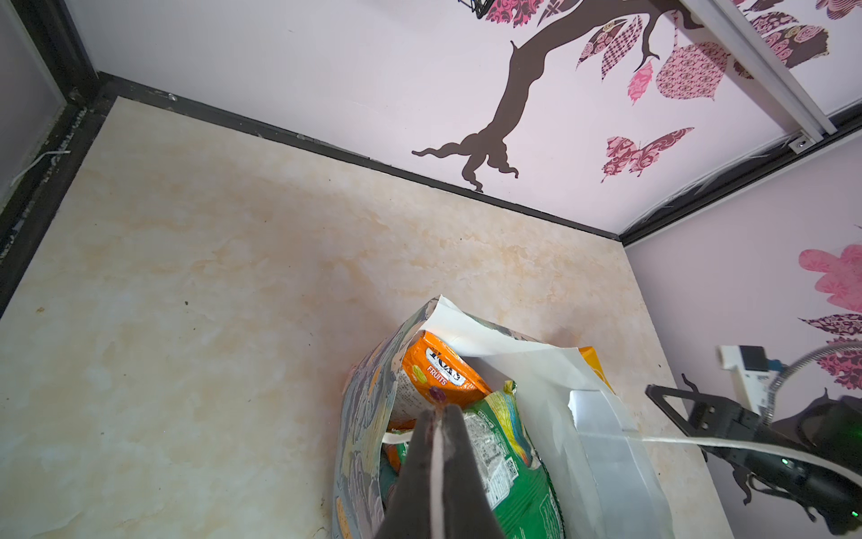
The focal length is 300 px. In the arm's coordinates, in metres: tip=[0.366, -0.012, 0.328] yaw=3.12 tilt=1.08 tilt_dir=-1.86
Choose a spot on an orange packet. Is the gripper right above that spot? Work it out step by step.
Orange packet: at (438, 380)
Going straight down, the gripper lands at: (307, 448)
Offset right in the image: about 0.060 m
Offset up in the image: about 0.037 m
Image right, in the arm's axes = (cos(yaw), sin(yaw)) = (cos(3.12), sin(3.12)) = (-1.000, 0.022)
Image up, in the arm's axes = (-sin(yaw), cos(yaw)) = (-0.022, -1.000)
Move = offset right * image right + offset up * image up = 0.060 * (-1.000, 0.022) + 0.037 * (-0.022, -1.000) = (-0.061, -0.036) m
Target = tip + move = (0.366, -0.012) + (-0.061, -0.036) = (0.305, -0.048) m
Length of the move = sqrt((-0.061)^2 + (-0.036)^2) = 0.071 m
Lined up (within 0.02 m)? 0.071 >= 0.02, so no
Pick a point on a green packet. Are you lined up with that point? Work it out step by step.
Green packet: at (516, 479)
Going straight down, the gripper lands at: (307, 448)
Offset right in the image: about 0.118 m
Offset up in the image: about -0.020 m
Image right, in the arm's axes = (cos(yaw), sin(yaw)) = (cos(3.12), sin(3.12)) = (-1.000, 0.022)
Image up, in the arm's axes = (-sin(yaw), cos(yaw)) = (-0.022, -1.000)
Move = offset right * image right + offset up * image up = 0.118 * (-1.000, 0.022) + (-0.020) * (-0.022, -1.000) = (-0.118, 0.023) m
Target = tip + move = (0.366, -0.012) + (-0.118, 0.023) = (0.248, 0.011) m
Length of the move = sqrt((-0.118)^2 + 0.023^2) = 0.120 m
Lined up (within 0.02 m)? 0.120 >= 0.02, so no
